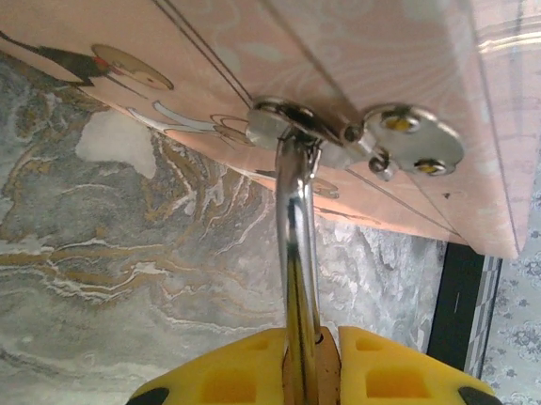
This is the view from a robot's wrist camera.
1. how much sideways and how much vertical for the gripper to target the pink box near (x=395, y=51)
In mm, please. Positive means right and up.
(9, 70)
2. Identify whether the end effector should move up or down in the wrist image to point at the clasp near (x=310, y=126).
up
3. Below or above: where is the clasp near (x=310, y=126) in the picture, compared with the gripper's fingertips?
above
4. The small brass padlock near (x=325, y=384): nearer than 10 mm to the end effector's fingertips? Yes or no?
no
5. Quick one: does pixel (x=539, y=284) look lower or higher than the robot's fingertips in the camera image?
higher
